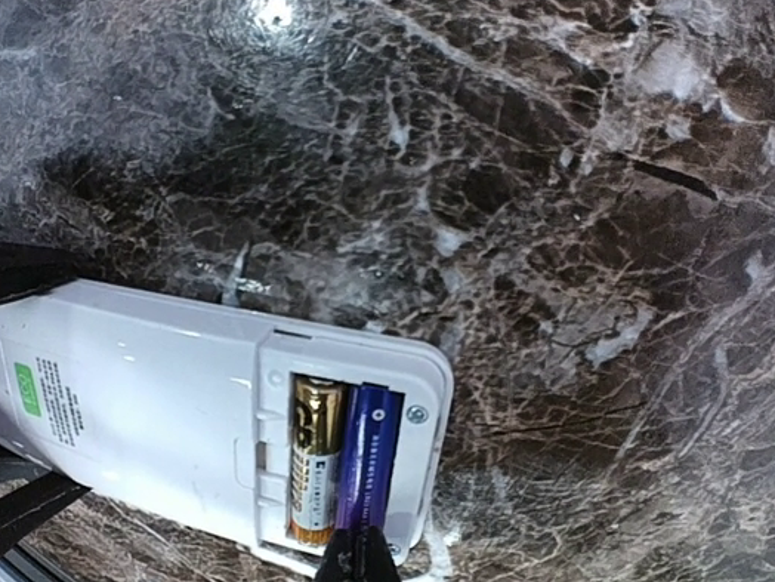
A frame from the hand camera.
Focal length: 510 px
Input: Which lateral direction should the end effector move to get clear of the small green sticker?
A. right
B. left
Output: A
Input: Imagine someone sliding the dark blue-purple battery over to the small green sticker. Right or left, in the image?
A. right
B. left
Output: B
